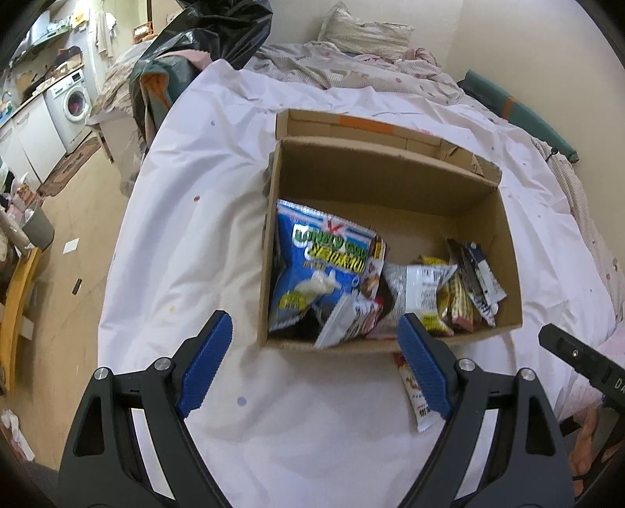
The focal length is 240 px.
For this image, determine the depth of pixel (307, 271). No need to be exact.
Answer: 7 in
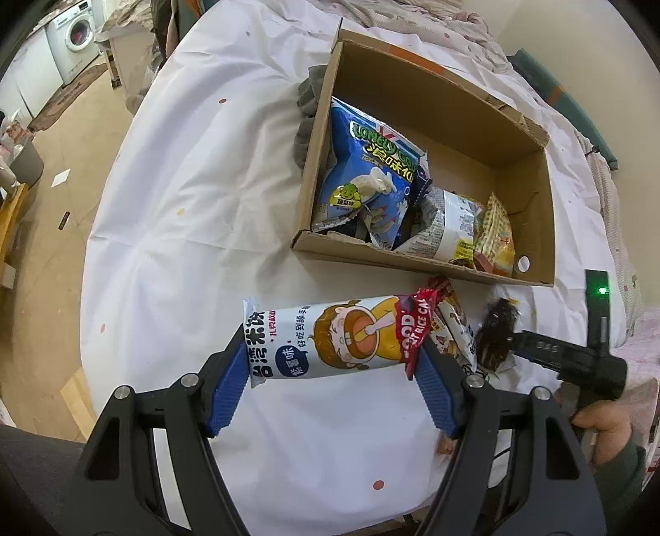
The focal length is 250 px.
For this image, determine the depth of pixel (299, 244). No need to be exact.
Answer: 8 in
